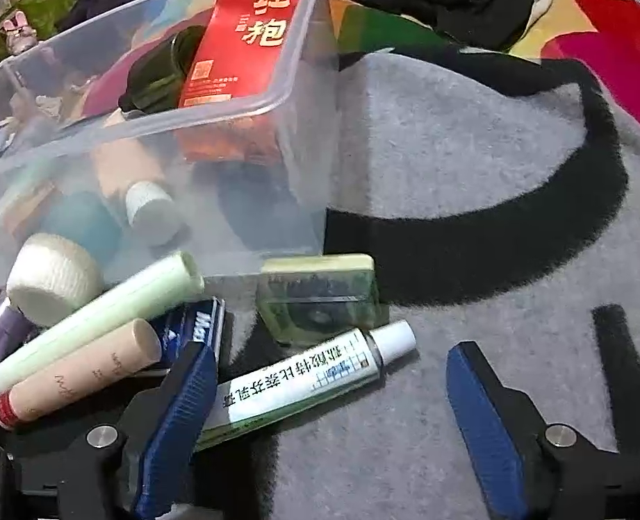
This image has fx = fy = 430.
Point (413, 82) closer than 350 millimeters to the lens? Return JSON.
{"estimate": true}
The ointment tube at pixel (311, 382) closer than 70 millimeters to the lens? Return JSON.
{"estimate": false}
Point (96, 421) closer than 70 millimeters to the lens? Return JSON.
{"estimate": false}
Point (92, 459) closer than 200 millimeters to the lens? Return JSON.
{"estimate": true}
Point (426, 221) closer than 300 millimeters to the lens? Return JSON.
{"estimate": true}
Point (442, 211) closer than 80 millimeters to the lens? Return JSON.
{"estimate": false}
